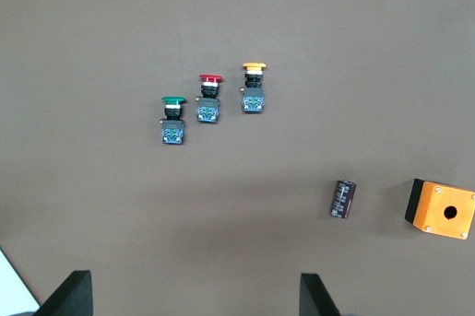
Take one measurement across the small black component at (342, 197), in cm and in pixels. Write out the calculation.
Actual size ≈ 6.3 cm
Edges: (338, 218), (346, 182)
Apparent size = √((346 - 338)² + (218 - 182)²) = 37 px
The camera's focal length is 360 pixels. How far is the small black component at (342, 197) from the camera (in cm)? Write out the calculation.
Depth = focal length × actual size / apparent size = 360 × 6.3 / 37 = 61.3 cm
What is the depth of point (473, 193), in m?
0.564
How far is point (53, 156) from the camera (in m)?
0.640
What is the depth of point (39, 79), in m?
0.624
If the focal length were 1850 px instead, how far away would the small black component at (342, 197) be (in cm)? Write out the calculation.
Depth = focal length × actual size / apparent size = 1850 × 6.3 / 37 = 315.0 cm
